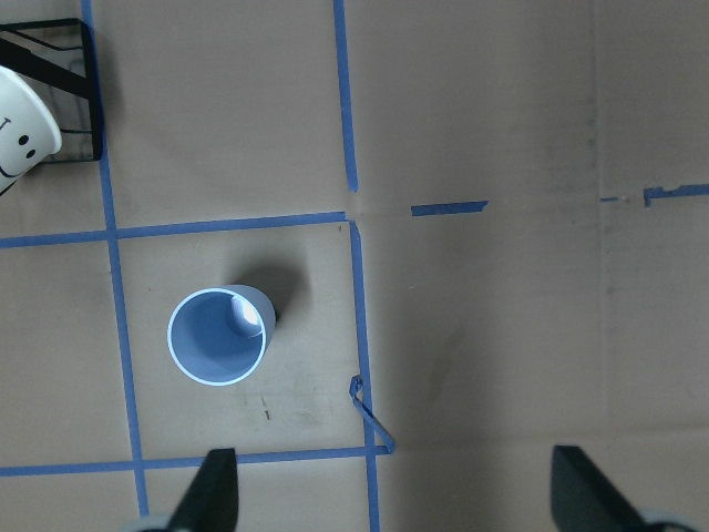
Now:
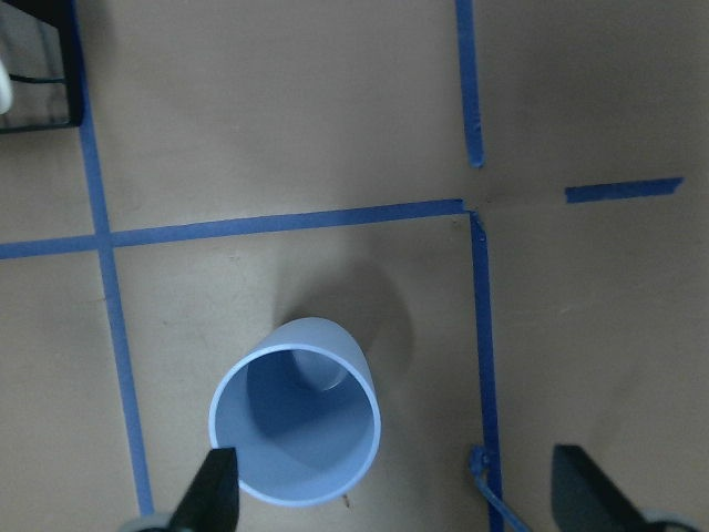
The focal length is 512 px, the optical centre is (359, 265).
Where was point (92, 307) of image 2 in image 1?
[102, 278]
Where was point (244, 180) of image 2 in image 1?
[203, 196]
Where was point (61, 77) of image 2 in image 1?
[89, 129]
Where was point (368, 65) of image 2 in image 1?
[283, 126]
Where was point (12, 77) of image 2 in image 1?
[61, 130]
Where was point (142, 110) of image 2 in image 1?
[139, 151]
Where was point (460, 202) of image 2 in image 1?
[343, 213]
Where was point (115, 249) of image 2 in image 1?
[119, 240]
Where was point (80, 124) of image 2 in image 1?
[99, 159]
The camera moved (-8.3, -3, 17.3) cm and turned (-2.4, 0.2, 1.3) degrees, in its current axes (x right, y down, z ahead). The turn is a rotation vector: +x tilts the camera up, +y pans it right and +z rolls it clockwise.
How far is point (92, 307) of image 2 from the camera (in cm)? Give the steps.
In image 1: (102, 278)
Lens distortion: small
Without the rotation = (102, 278) rotated by (2.4, -0.2, -1.3) degrees = (100, 262)
Disparity in y = 262 - 307 = -45 px
Pixels from centre = 262 - 265 = -3 px
Depth = (focal length × move down - pixels from centre × move ahead) / disparity = (512 × (-3) - (-3) × 17.3) / (-45) = (-1536 - (-51.9)) / (-45) = -1484.1 / (-45) = 33.0 cm
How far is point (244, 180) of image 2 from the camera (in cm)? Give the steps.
In image 1: (203, 196)
Lens distortion: small
Without the rotation = (203, 196) rotated by (2.4, -0.2, -1.3) degrees = (198, 178)
Disparity in x = 198 - 244 = -46 px
Pixels from centre = 198 - 359 = -161 px
Depth = (focal length × move right - pixels from centre × move ahead) / disparity = (512 × (-8.3) - (-161) × 17.3) / (-46) = (-4249.6 - (-2785.3)) / (-46) = -1464.3 / (-46) = 31.8 cm
